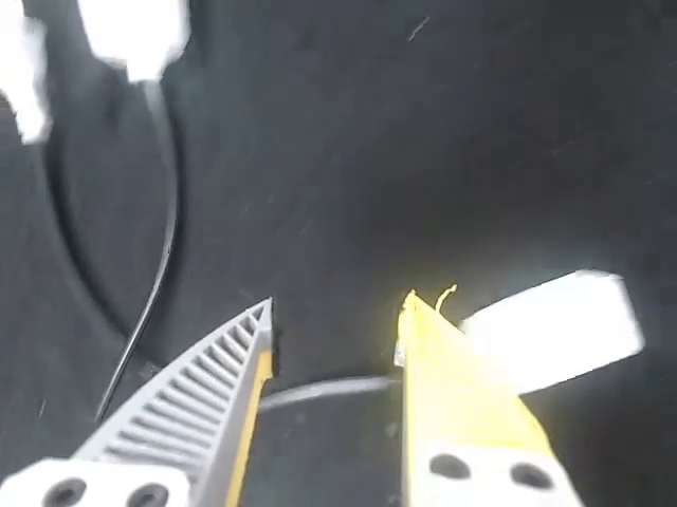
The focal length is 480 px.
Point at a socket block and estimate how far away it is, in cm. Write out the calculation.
Location: (550, 329)
Endpoints: (535, 286), (570, 379)
Size in the image = √((570 − 535)² + (379 − 286)²) = 99 px
True size ≈ 3.3 cm
Depth = focal length × true size / size in the image = 480 × 3.3 / 99 = 16.0 cm
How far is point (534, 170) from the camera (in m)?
0.183
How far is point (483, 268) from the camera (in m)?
0.183
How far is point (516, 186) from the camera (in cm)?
18.3
